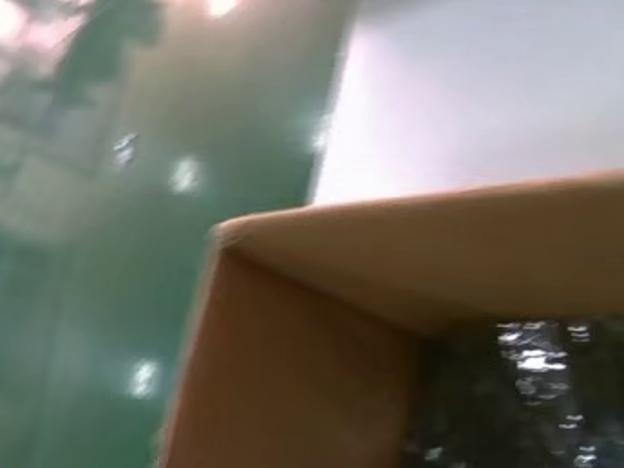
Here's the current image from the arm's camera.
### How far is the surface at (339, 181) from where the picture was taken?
469 mm

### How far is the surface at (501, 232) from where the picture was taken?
192 mm

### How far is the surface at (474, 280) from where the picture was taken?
237 mm

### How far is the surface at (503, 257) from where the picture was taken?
210 mm

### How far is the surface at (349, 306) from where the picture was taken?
294 mm

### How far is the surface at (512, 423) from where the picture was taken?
290 mm

